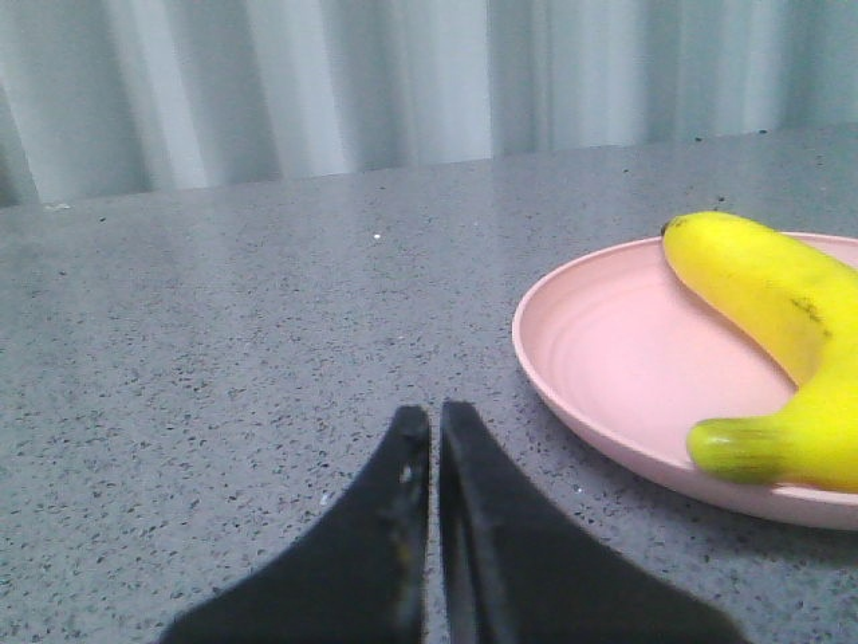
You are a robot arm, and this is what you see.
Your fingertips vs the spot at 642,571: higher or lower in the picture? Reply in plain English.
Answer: The fingertips are higher in the picture.
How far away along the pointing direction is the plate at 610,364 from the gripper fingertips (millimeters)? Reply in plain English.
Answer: Measured along the approach axis, the fingertips are short of the plate at 610,364 by 161 mm.
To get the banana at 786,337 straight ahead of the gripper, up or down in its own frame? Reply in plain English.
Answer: In the gripper's frame, pointing straight at the banana at 786,337 requires the gripper to move down.
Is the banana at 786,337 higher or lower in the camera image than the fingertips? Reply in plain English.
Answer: The banana at 786,337 is higher in the camera image.
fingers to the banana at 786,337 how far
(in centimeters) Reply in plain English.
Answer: From the fingertips, the distance to the banana at 786,337 comes to 18.8 cm.
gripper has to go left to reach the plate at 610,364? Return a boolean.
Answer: False
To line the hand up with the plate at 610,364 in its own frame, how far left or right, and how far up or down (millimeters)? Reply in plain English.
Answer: To line the gripper up with the plate at 610,364 in its own frame, it should move 81 mm to the right and 57 mm down.
